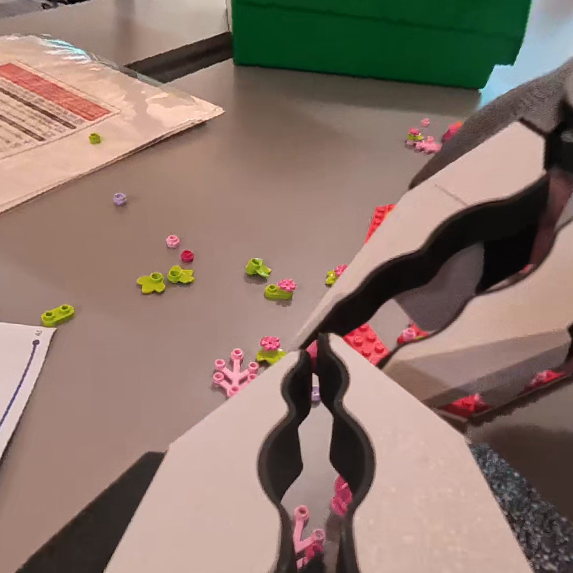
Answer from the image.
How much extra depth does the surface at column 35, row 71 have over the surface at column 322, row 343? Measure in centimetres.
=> 35.3
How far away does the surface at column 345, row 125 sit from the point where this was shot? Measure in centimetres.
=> 49.1
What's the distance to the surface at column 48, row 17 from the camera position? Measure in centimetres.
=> 59.7
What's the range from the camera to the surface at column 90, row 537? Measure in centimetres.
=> 7.2
